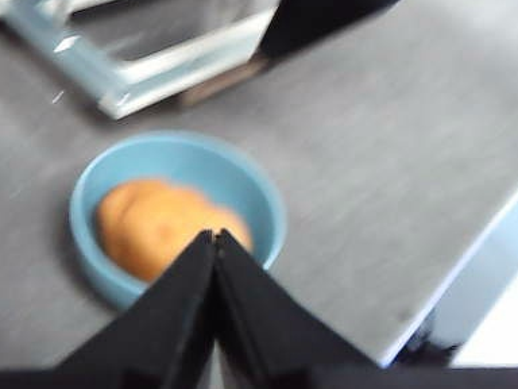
(1) What left-right shift would put the TCP in line with the potato located at x=166, y=227? Use a full sentence.
Solution: Seen from the wrist camera, the potato located at x=166, y=227 is offset from the fingertips by 2.7 cm left.
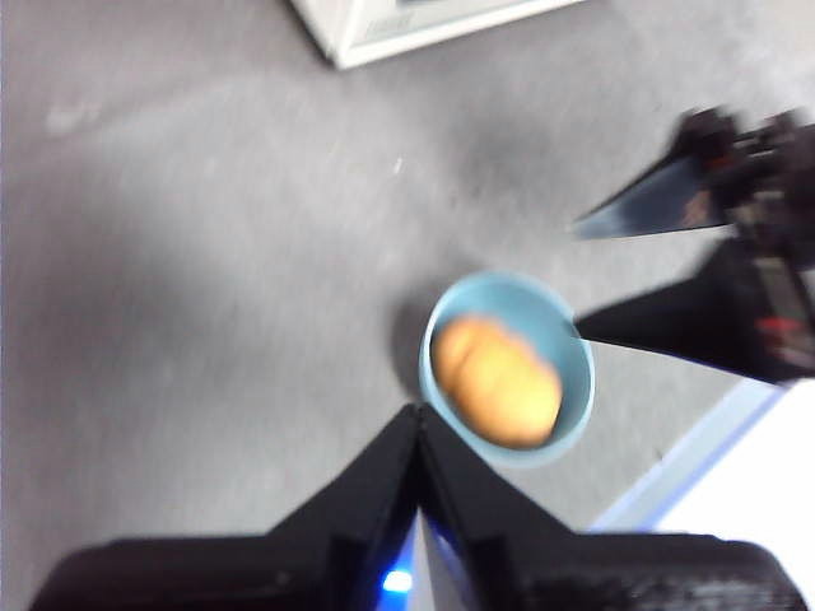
(2) What left-right shift would put the TCP in line with the bowl located at x=560, y=320? Use a full sentence.
Solution: Seen from the wrist camera, the bowl located at x=560, y=320 is offset from the fingertips by 9.8 cm right.
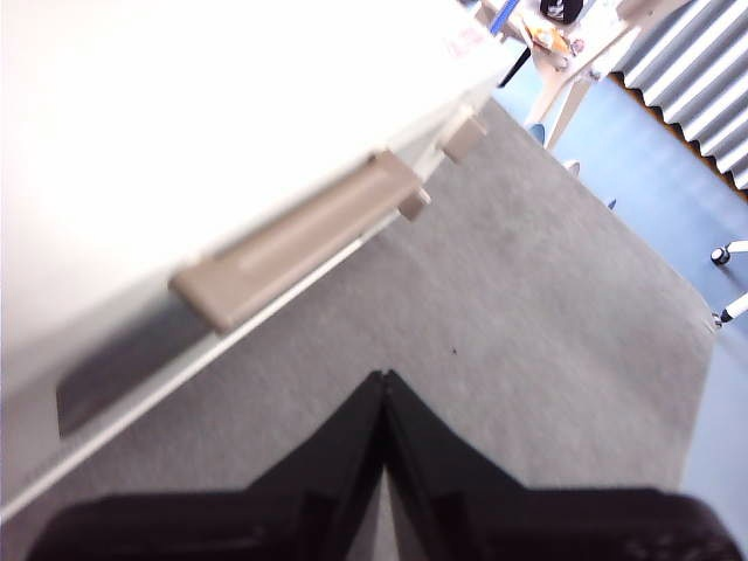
(3) What left-right shift would put the TCP in line with the handle located at x=298, y=240? Use a full sentence.
Solution: Seen from the wrist camera, the handle located at x=298, y=240 is offset from the fingertips by 3.6 cm left.
